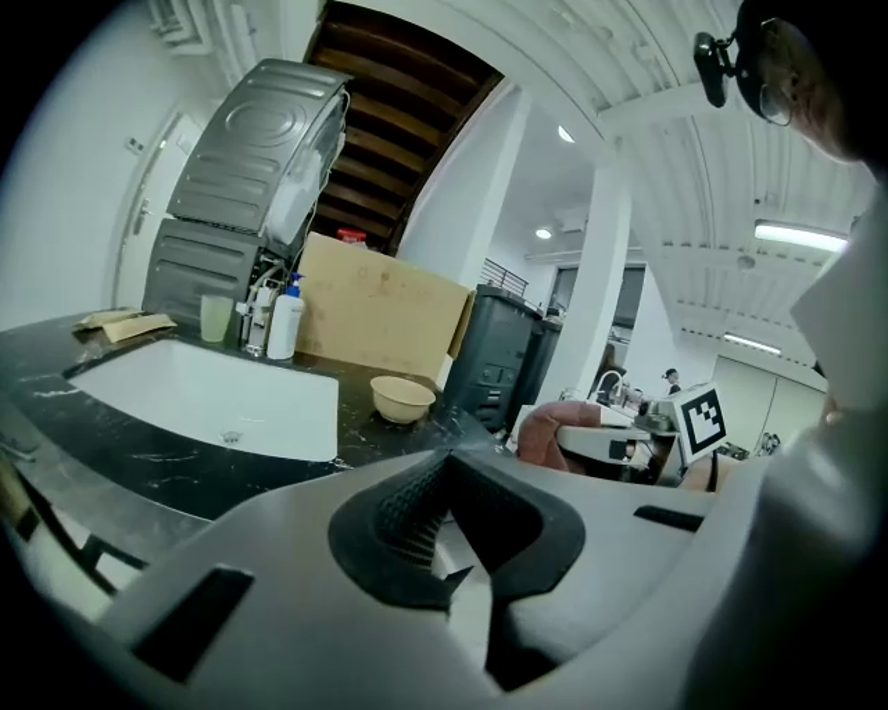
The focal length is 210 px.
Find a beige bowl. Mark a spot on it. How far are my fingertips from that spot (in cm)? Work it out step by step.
Where the fingertips would meet: at (459, 447), depth ≈ 11.0 cm
Beige bowl: at (403, 405), depth ≈ 32.5 cm
Ahead = object depth - fingertip depth = 32.5 - 11.0 = 21.5 cm
Right of the fingertips ≈ -7.5 cm
Down from the fingertips ≈ 3.3 cm
Total distance = √(ahead² + right² + down²) = √(21.5² + (-7.5)² + 3.3²) = 23.0 cm
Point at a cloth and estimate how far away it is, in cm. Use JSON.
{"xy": [537, 444], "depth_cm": 22.0}
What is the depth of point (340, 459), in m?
0.211
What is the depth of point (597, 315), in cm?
111.9
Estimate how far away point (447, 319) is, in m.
0.707
